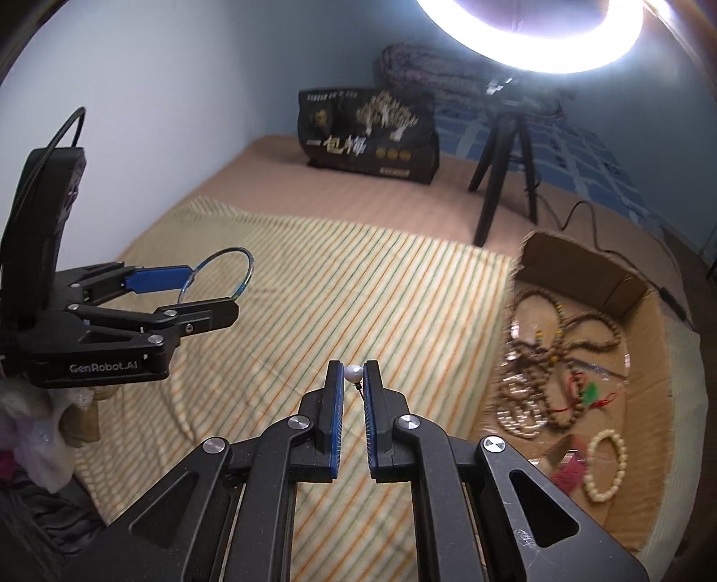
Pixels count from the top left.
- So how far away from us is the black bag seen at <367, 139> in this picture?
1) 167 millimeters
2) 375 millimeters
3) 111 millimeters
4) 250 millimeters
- 2
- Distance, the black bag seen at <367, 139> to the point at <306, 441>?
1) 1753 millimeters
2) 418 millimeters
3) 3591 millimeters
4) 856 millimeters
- 2
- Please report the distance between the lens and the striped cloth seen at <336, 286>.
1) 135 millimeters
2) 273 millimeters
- 2
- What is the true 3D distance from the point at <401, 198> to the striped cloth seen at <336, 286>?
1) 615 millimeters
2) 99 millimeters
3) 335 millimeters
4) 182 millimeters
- 4
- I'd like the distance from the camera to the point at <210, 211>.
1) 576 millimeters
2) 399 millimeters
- 2
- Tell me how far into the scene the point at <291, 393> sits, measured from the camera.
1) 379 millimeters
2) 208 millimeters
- 2
